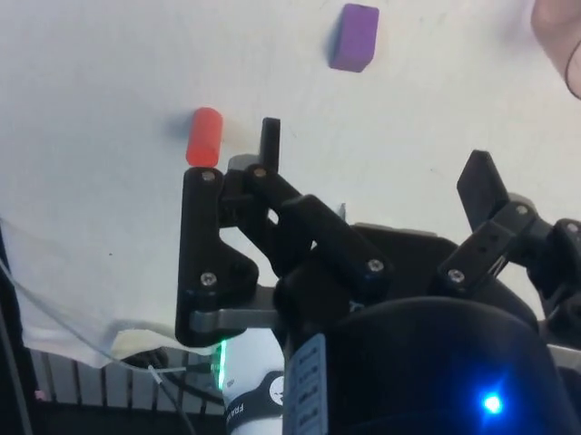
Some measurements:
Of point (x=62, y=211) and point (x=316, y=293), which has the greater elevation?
point (x=316, y=293)
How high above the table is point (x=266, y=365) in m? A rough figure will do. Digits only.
0.09
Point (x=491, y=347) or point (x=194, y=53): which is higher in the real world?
point (x=491, y=347)
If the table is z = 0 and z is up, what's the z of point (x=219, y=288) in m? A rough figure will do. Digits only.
0.36
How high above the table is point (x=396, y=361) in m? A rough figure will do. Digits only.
0.39
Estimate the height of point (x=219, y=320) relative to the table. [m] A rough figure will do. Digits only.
0.36
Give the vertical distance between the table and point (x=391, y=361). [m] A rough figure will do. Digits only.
0.39
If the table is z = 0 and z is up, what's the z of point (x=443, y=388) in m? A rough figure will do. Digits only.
0.40
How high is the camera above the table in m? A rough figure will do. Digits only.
0.45
